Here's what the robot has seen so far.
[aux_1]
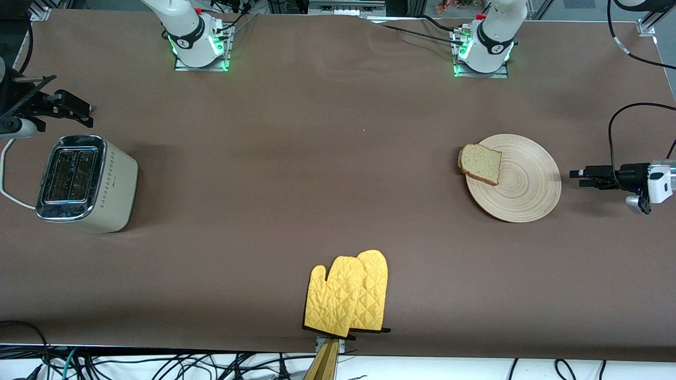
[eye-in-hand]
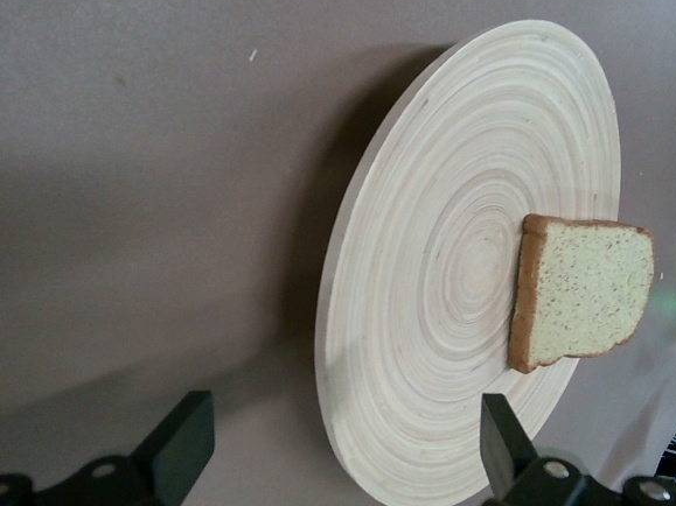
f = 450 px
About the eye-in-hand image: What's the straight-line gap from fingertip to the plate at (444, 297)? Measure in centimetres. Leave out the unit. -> 12.8
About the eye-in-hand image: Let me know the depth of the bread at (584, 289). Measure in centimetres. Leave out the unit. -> 34.1
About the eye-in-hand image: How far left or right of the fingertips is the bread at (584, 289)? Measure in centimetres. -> 16.7 to the right
